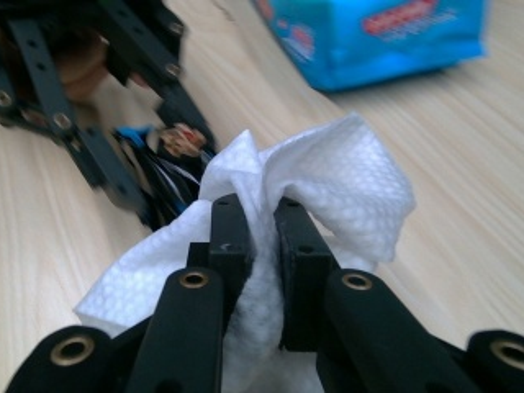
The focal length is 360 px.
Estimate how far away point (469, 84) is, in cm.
25.6
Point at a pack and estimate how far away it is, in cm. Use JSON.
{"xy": [356, 43], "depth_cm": 22.1}
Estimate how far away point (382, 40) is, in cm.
22.5
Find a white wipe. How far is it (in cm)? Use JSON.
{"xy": [328, 167], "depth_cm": 10.6}
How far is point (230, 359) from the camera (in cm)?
7.7
